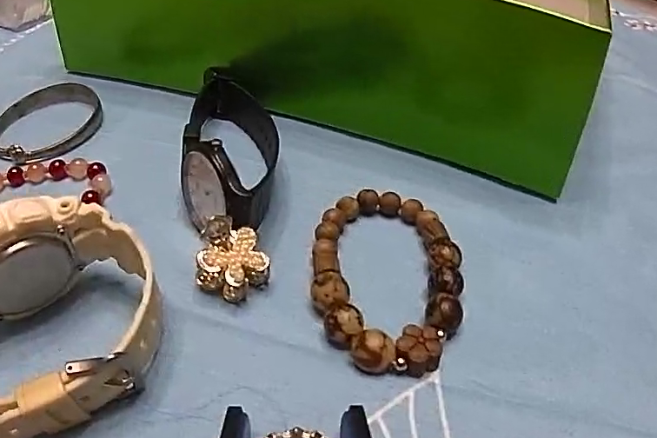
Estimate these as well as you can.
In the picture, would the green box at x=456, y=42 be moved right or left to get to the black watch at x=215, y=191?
left
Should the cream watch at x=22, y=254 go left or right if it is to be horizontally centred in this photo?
right
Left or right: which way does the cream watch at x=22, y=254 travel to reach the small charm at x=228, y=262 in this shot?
right
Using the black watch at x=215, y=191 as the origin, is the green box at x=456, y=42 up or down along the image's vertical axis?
up
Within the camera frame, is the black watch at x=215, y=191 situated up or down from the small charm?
up
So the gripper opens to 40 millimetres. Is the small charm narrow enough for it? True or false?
true
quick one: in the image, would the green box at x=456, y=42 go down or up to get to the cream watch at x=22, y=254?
down
